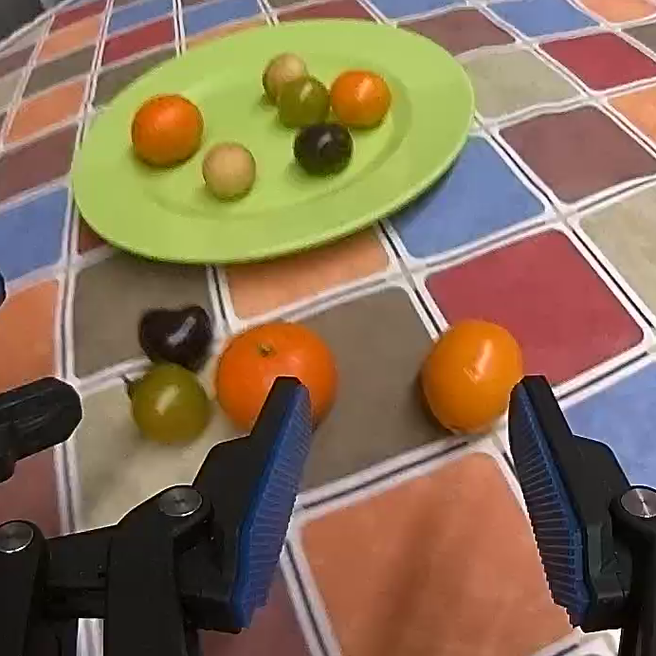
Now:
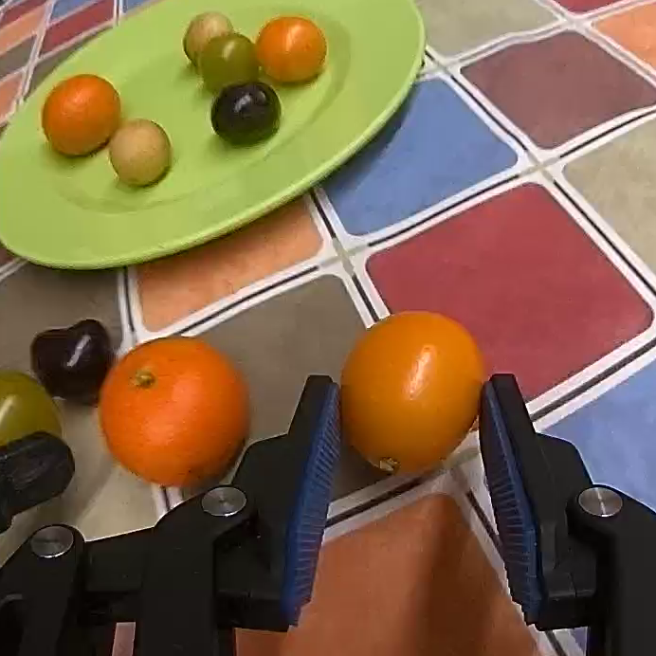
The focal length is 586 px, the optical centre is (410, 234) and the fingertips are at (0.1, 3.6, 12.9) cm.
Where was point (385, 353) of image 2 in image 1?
[460, 338]
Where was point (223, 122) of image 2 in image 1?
[305, 155]
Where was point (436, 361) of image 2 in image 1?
[496, 346]
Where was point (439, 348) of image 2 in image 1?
[497, 337]
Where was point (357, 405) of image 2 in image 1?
[437, 381]
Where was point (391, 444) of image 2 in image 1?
[461, 411]
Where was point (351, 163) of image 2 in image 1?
[413, 202]
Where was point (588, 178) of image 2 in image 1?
[598, 229]
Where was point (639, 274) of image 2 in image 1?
[634, 304]
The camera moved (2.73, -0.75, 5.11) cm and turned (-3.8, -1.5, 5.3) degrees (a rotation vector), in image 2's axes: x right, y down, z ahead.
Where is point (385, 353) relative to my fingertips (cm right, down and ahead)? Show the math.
Match in image 1: (460, 338)
Lens distortion: small
With the camera's turn undone = (460, 338) rotated by (3.8, 1.5, -5.3) degrees = (482, 293)
Disparity in x = 482 - 385 = 97 px
Pixels from centre = 482 - 410 = 72 px
Depth = (focal length × move right - pixels from centre × move ahead) / disparity = (586 × 2.73 - 72 × 5.11) / 97 = (1599.78 - 367.92) / 97 = 1231.86 / 97 = 12.7 cm
Right of the camera = (x - centre x) × depth / focal length = (385 - 410) × 12.7 / 586 = -0.5 cm
Down from the camera = (y - centre y) × depth / focal length = (353 - 234) × 12.7 / 586 = 2.6 cm
From the fingertips = (right, down, depth) - fingertips = (-0.5, 2.6, 12.7) - (0.1, 3.6, 12.9) = (-0.6, -1.0, -0.2) cm
Is that point where the fingertips would close? maybe
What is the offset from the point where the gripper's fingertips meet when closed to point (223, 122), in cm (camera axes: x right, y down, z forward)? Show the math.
Match in image 1: (305, 155)
Lens distortion: too large to triangulate
Depth by eye ≈ 21.8 cm
Right of the camera ≈ -7.3 cm
Down from the camera ≈ -4.4 cm
From the fingertips = (right, down, depth) - fingertips = (-7.3, -4.4, 21.8) - (0.1, 3.6, 12.9) = (-7.4, -8.0, 8.9) cm
Is that point where the fingertips would close? no
